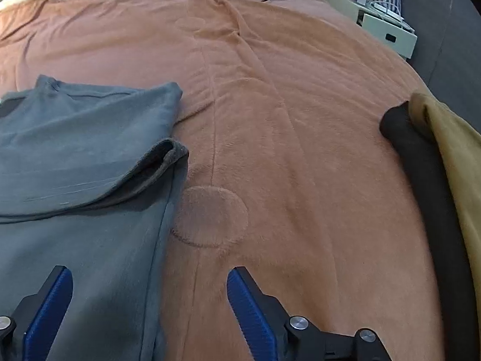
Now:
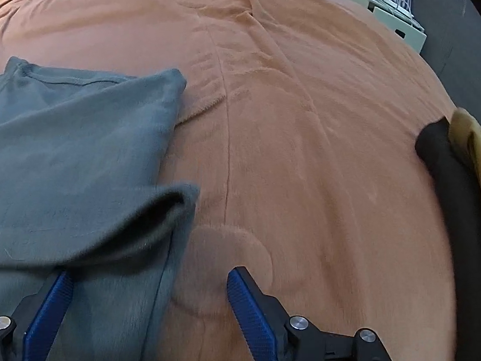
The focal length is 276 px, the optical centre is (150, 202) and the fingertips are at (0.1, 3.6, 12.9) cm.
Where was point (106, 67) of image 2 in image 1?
[119, 83]
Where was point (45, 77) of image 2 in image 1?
[70, 91]
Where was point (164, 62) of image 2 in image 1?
[165, 78]
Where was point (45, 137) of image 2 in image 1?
[76, 133]
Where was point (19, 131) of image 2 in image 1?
[55, 130]
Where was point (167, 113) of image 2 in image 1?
[168, 114]
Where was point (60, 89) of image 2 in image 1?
[84, 100]
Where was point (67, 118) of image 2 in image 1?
[93, 119]
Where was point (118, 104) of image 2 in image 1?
[131, 108]
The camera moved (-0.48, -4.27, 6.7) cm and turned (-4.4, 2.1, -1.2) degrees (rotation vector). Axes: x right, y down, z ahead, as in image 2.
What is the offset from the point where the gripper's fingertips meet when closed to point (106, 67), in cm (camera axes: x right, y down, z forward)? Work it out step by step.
In image 1: (119, 83)
Lens distortion: too large to triangulate
Estimated depth ≈ 23.3 cm
Right of the camera ≈ -4.1 cm
Down from the camera ≈ -12.6 cm
Offset = (right, down, depth) − fingertips = (-4.1, -12.6, 23.3) − (0.1, 3.6, 12.9) = (-4.2, -16.2, 10.4) cm
Would closing now pinch that exact spot? no
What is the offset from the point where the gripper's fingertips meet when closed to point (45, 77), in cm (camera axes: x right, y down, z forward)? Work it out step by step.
In image 1: (70, 91)
Lens distortion: too large to triangulate
Estimated depth ≈ 22.9 cm
Right of the camera ≈ -10.0 cm
Down from the camera ≈ -11.9 cm
Offset = (right, down, depth) − fingertips = (-10.0, -11.9, 22.9) − (0.1, 3.6, 12.9) = (-10.1, -15.5, 10.0) cm
Would closing now pinch that exact spot? no
